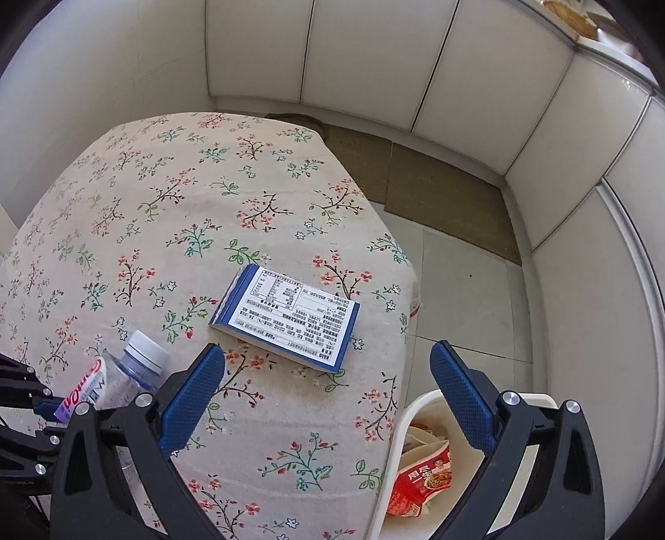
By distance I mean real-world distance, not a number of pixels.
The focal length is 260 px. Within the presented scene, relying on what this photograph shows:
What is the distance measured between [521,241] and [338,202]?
0.716m

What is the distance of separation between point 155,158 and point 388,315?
1.128 ft

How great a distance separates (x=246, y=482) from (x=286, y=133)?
0.396 meters

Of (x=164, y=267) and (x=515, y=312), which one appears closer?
(x=164, y=267)

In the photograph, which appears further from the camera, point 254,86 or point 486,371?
point 254,86

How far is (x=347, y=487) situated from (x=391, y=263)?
0.198 meters

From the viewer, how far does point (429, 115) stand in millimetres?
671

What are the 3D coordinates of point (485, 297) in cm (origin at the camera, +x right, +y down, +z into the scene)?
(39.6, 5.7, 55.3)

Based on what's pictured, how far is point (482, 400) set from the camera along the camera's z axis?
66 mm

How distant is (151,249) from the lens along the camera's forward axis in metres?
0.207

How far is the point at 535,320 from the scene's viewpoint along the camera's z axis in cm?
50.8

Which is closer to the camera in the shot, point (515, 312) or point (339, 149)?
point (515, 312)

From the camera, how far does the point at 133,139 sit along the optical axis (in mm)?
284

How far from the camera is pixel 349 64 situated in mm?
591

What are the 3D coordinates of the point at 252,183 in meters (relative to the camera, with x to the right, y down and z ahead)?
(-0.083, -0.102, 0.265)

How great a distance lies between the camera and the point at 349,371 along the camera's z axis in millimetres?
181

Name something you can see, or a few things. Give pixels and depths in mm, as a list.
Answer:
- bottle (121, 382): 105 mm
- red wrapper (420, 478): 263 mm

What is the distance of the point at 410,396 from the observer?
16.56 inches
